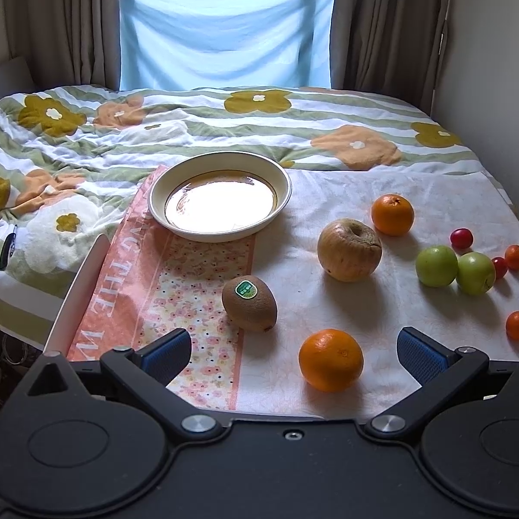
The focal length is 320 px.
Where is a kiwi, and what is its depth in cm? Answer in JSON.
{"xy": [248, 301], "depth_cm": 30.4}
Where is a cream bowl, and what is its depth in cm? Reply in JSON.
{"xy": [262, 169], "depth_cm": 48.6}
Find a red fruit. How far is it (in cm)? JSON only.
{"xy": [462, 237], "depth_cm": 41.5}
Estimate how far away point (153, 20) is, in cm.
118.9
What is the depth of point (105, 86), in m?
1.324
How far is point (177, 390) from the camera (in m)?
0.262
